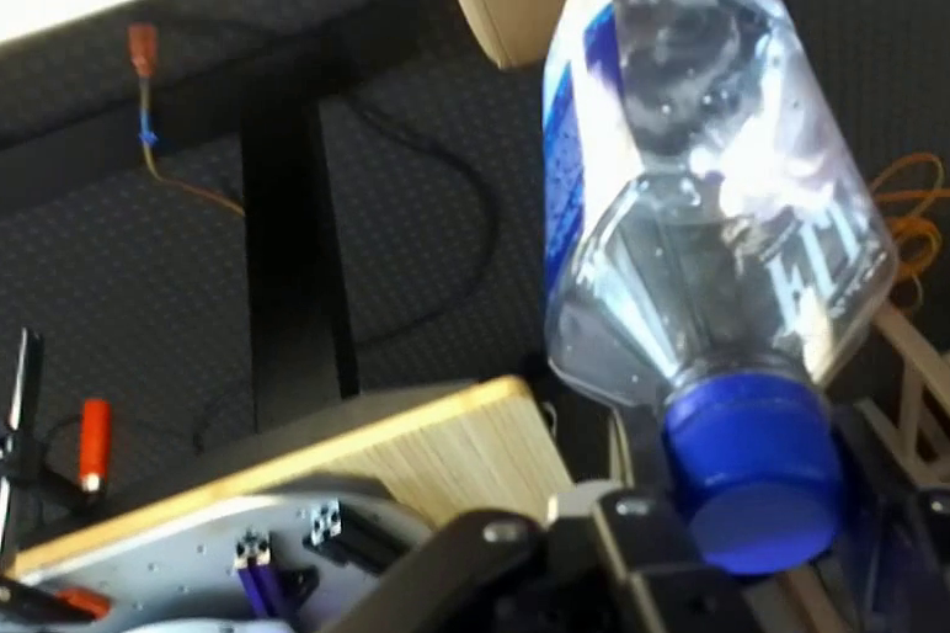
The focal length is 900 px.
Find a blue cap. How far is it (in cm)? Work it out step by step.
Position in the image: (753, 477)
Edge pixels: (735, 373), (781, 570)
Span in pixels = sqrt((781 - 735)**2 + (570 - 373)**2) = 202 px
Physical span ~ 3.5 cm
Distance from the camera = focal length * physical span / span in pixels = 900 * 3.5 / 202 = 15.6 cm
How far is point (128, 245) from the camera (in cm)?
131.6
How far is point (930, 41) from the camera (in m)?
1.452
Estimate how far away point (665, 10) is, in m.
0.200
